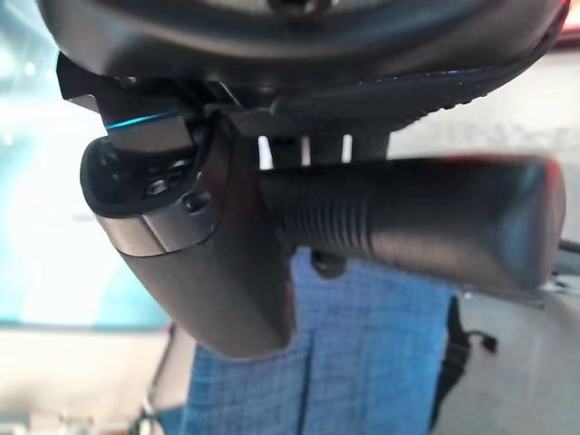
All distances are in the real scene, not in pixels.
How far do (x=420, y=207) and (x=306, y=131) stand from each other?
4.1 cm

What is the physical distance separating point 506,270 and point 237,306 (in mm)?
65

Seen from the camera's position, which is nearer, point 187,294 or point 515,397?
point 187,294

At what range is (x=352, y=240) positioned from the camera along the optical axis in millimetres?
74

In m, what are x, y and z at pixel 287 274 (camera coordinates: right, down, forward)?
(0.000, 0.016, 0.091)

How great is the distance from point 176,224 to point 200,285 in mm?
21

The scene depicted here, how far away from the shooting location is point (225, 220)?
0.218 feet

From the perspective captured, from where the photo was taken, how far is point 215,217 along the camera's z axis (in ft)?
0.210

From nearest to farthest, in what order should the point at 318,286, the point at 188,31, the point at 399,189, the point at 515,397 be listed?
1. the point at 188,31
2. the point at 399,189
3. the point at 318,286
4. the point at 515,397

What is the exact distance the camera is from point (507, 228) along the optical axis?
0.052 meters

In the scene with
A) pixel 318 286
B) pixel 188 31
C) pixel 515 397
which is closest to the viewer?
pixel 188 31

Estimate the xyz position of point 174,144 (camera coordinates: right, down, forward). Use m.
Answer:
(-0.026, -0.019, 0.062)

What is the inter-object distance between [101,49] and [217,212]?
3.6 cm

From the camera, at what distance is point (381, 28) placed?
0.044m

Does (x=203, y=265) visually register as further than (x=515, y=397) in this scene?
No

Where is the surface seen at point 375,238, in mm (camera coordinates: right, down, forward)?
(22, 3, 69)

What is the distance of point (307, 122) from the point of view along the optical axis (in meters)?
0.075

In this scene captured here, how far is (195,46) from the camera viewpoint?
0.047 metres

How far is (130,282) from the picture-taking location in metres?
1.549

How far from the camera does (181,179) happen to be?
0.061 metres

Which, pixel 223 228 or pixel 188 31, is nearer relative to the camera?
pixel 188 31

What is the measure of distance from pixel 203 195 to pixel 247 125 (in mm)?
31
